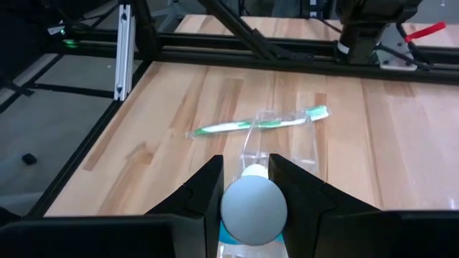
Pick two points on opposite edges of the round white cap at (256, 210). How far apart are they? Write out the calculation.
Real size ≈ 2.2 cm
Edges: (221, 210), (286, 210)
Apparent size = 286 − 221 = 65 px
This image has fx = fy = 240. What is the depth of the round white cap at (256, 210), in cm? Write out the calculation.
Depth = focal length × real size / apparent size = 240 × 2.2 / 65 = 8.1 cm
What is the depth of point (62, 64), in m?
1.902
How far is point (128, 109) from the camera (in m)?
0.372
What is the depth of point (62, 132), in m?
1.409
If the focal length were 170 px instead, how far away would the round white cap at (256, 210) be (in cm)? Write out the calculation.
Depth = focal length × real size / apparent size = 170 × 2.2 / 65 = 5.8 cm
